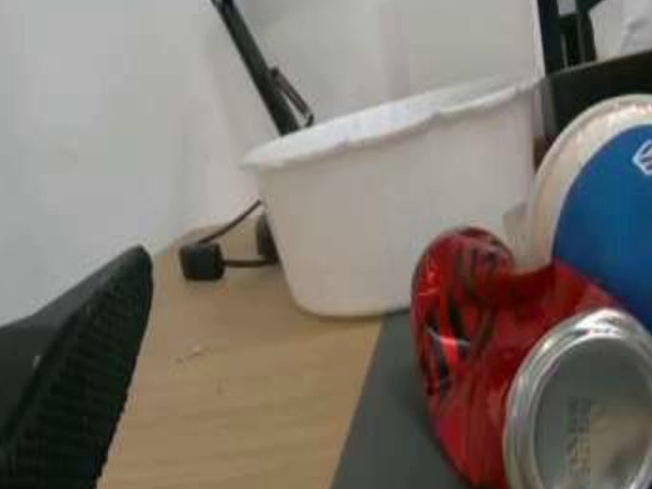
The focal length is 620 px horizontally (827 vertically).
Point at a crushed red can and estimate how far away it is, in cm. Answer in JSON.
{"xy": [544, 377], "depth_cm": 17.3}
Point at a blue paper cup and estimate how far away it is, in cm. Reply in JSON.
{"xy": [636, 155], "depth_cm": 23.1}
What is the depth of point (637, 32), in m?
0.647
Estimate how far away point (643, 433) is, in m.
0.179
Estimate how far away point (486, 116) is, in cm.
36.7
